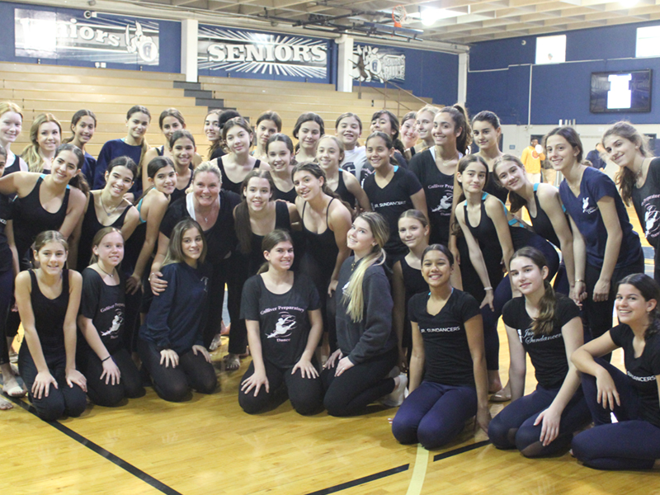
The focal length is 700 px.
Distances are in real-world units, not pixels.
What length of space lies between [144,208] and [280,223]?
797 millimetres

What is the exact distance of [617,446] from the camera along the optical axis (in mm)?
2995

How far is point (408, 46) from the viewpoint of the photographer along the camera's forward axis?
21.5 meters

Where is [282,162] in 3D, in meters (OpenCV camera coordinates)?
(-0.29, -0.51, 4.22)

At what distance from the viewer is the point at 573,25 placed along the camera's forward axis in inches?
769

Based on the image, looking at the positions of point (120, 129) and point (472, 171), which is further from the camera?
point (120, 129)

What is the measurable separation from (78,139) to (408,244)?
241 centimetres

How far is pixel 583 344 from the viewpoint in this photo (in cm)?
331

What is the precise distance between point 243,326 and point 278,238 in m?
0.95

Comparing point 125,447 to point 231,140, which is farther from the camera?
point 231,140

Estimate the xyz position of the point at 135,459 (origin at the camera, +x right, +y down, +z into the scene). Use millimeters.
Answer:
(-849, 924, 3055)

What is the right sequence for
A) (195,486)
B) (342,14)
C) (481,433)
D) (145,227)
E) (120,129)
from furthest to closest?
1. (342,14)
2. (120,129)
3. (145,227)
4. (481,433)
5. (195,486)

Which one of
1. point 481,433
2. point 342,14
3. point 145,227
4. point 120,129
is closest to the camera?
point 481,433

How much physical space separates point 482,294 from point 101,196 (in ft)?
7.48

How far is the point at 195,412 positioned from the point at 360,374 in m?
0.90

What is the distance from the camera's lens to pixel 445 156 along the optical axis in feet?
13.9

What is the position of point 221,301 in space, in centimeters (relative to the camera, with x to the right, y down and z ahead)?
(-70, 35, 453)

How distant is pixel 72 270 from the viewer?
148 inches

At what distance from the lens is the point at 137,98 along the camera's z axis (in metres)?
14.9

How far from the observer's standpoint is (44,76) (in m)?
14.1

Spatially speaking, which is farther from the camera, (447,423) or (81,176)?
(81,176)

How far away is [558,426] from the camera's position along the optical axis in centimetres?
315

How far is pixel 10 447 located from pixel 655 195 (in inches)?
124
